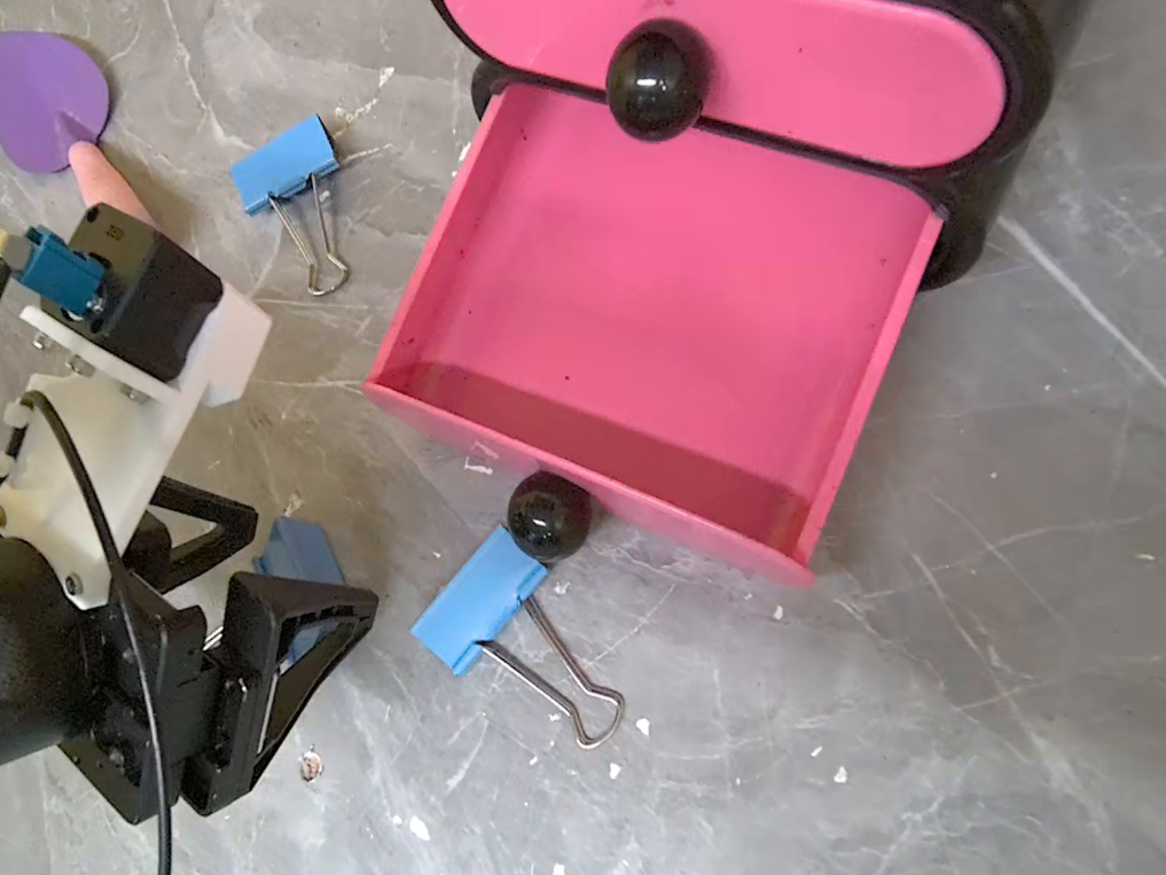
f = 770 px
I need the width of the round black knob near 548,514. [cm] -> About 2.9 cm
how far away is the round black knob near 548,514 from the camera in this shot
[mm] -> About 271 mm
